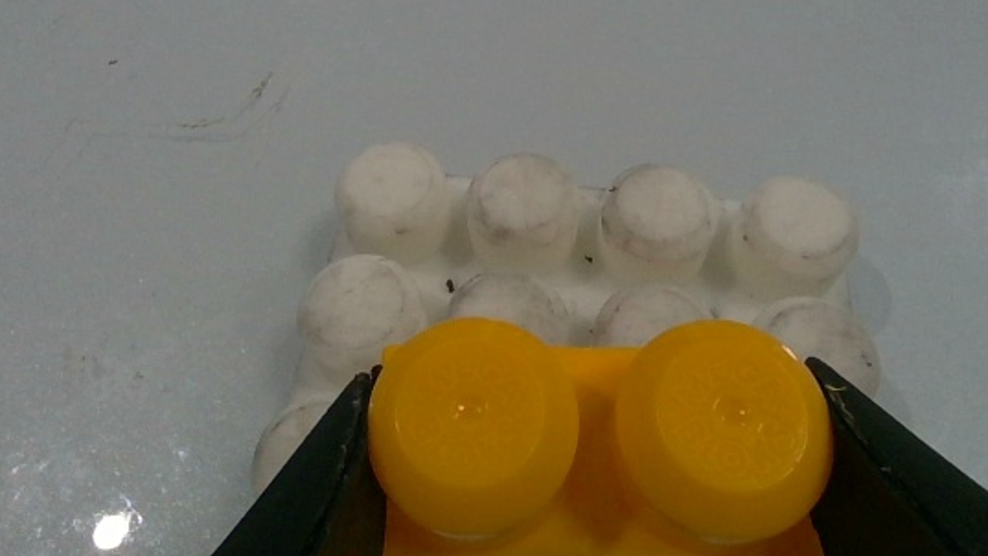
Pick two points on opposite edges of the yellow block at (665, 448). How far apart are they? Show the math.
Actual span ≈ 5.2 cm
Edge pixels: (372, 448), (830, 448)
Apparent span = 830 - 372 = 458 px
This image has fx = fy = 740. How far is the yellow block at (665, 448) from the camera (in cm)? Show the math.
Depth = focal length * actual span / apparent span = 740 * 5.2 / 458 = 8.4 cm
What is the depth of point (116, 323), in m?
0.19
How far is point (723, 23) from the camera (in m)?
0.25
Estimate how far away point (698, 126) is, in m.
0.22
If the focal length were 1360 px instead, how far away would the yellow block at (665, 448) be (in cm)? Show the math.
Depth = focal length * actual span / apparent span = 1360 * 5.2 / 458 = 15.4 cm
